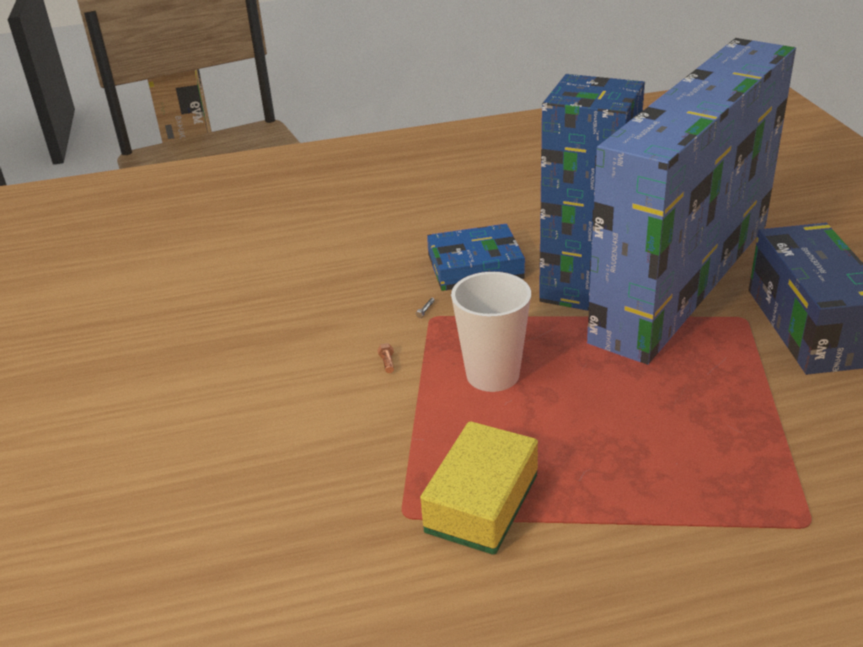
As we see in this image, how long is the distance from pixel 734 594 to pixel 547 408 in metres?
0.22

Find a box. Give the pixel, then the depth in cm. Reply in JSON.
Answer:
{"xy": [573, 176], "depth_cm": 83.1}

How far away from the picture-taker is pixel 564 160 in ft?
2.71

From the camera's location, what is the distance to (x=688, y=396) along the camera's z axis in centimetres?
79.4

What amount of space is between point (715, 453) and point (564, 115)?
0.994ft

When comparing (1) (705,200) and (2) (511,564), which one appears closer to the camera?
(2) (511,564)

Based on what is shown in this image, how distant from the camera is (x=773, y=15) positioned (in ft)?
14.34

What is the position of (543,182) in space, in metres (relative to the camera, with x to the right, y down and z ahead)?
(0.099, -0.125, 0.846)

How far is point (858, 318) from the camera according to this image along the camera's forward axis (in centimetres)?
78.1

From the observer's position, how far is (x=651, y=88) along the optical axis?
375.1cm

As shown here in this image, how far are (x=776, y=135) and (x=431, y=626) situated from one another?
599mm

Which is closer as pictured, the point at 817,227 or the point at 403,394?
the point at 403,394

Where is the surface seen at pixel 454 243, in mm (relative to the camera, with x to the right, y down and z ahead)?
(24, -82, 971)

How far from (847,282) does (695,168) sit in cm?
16.5

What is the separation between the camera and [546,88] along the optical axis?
12.520 ft

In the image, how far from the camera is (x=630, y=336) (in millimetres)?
825

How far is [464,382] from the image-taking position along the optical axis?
2.709 ft

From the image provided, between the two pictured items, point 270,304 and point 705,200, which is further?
point 270,304
